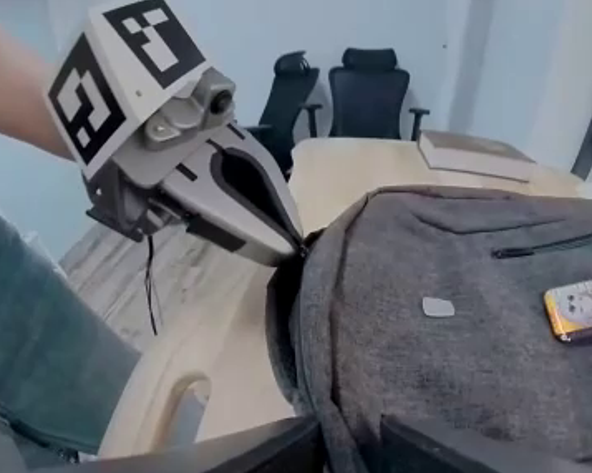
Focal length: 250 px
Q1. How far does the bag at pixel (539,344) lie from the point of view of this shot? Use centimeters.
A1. 9.8 cm.

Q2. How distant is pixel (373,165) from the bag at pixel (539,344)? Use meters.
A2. 0.422 m.

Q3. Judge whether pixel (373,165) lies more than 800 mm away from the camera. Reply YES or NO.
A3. NO.

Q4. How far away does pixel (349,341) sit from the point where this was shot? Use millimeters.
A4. 126 mm.

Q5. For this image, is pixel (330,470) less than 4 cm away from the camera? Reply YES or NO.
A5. NO.

